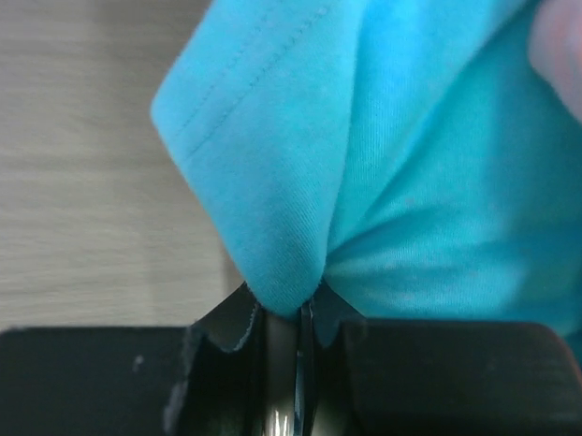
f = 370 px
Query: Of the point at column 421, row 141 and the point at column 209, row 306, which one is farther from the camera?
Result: The point at column 209, row 306
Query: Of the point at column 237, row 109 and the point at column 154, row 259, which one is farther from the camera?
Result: The point at column 154, row 259
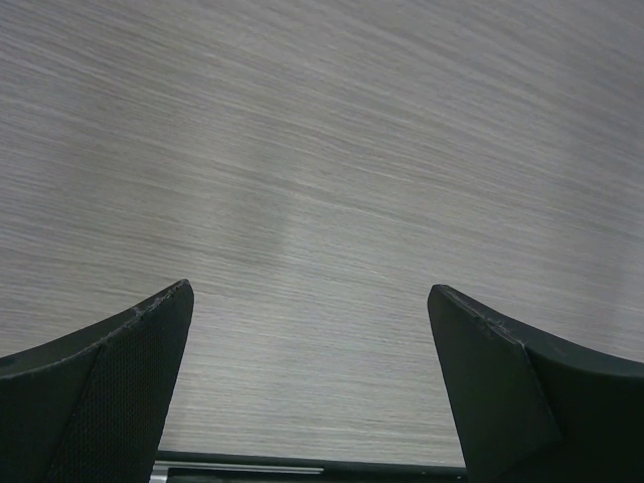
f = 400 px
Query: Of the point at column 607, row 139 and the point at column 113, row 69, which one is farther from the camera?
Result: The point at column 607, row 139
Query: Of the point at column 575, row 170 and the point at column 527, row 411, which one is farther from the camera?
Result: The point at column 575, row 170
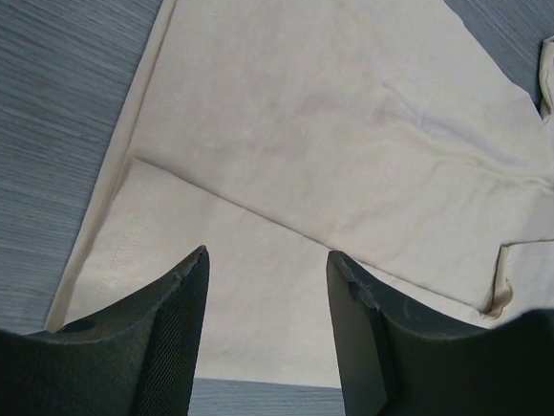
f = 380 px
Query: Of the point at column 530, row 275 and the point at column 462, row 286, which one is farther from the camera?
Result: The point at column 530, row 275
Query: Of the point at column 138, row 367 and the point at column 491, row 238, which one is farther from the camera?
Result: The point at column 491, row 238
